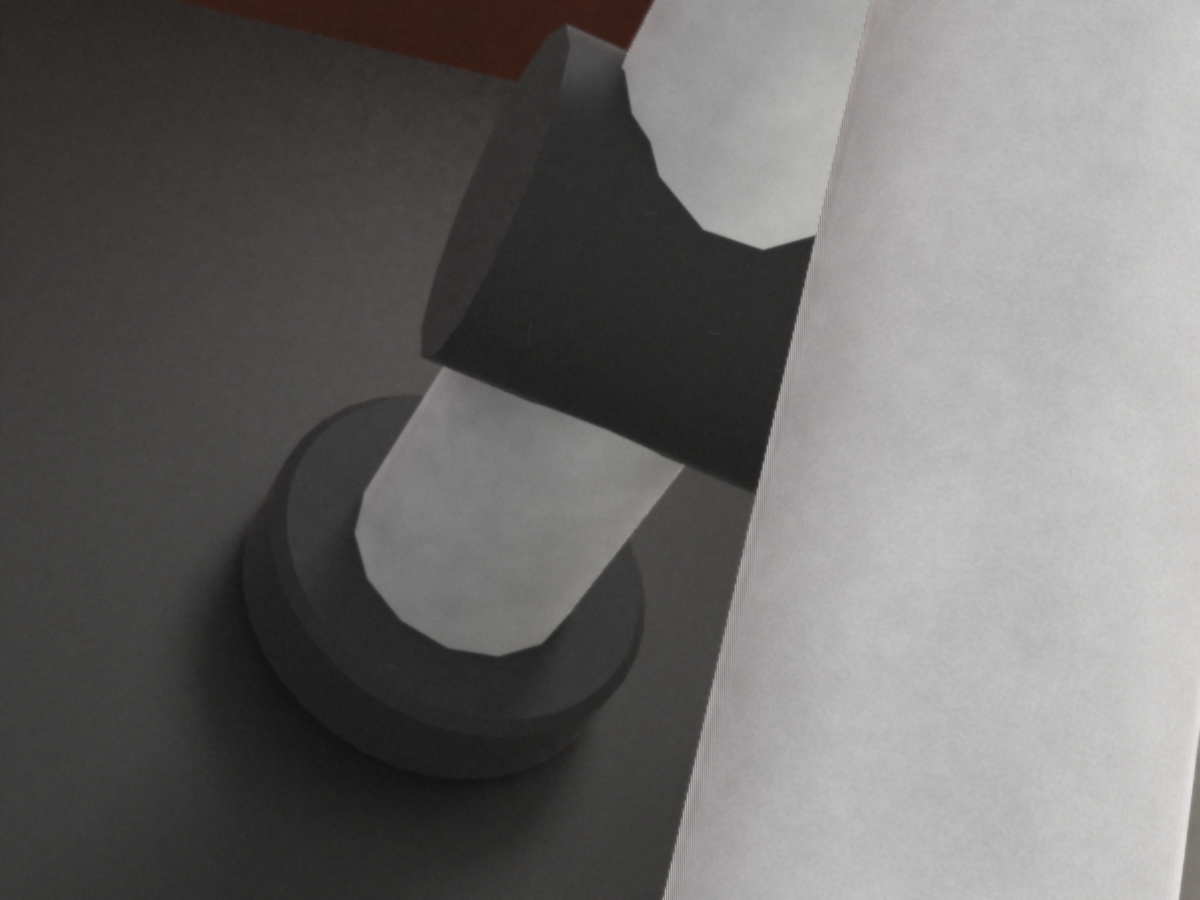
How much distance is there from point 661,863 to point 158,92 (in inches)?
13.01

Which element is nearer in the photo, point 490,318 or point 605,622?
point 490,318

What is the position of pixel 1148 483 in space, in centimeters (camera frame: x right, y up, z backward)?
(8.2, -0.5, -38.3)

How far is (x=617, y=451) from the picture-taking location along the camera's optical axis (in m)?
0.704

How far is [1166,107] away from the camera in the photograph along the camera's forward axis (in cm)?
41.6

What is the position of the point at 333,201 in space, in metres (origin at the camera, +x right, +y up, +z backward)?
(-0.096, 0.090, -0.917)

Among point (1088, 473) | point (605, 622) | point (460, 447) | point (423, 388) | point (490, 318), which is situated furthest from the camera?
point (423, 388)

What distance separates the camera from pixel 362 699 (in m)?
0.766

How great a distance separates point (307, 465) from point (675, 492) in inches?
6.33

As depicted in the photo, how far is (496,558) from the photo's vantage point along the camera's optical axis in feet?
2.444

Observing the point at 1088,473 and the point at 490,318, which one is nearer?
the point at 1088,473

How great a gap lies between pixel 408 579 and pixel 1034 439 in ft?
1.344

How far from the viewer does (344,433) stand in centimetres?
81.1

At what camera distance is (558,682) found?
79.0cm

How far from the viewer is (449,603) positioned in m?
0.766

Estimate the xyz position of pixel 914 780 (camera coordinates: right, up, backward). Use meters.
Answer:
(0.043, -0.046, -0.352)

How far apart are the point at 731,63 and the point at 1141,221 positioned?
9.58 inches

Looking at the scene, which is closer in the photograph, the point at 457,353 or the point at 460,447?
the point at 457,353

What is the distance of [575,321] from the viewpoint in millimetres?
653

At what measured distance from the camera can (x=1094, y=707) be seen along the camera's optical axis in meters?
0.363

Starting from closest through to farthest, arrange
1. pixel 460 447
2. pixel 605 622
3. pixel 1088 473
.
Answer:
pixel 1088 473, pixel 460 447, pixel 605 622

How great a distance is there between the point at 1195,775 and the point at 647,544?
0.245 m

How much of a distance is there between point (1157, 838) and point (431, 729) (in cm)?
42.5
